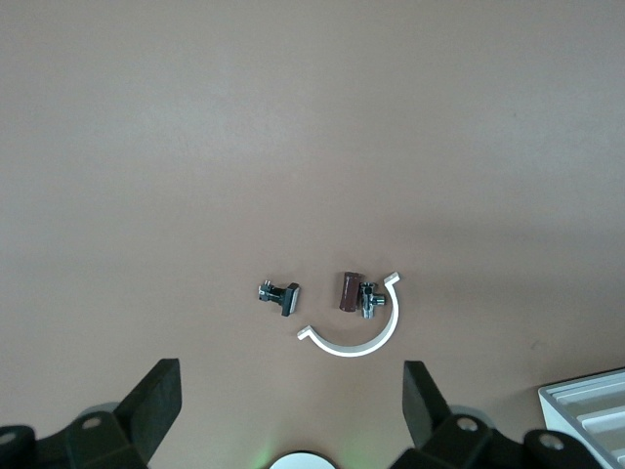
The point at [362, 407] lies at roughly 68 cm from the camera.
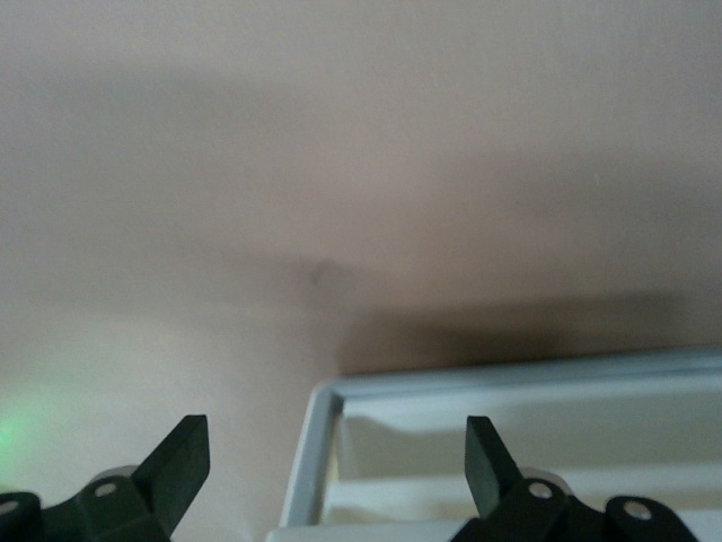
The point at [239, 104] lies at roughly 22 cm from the camera.
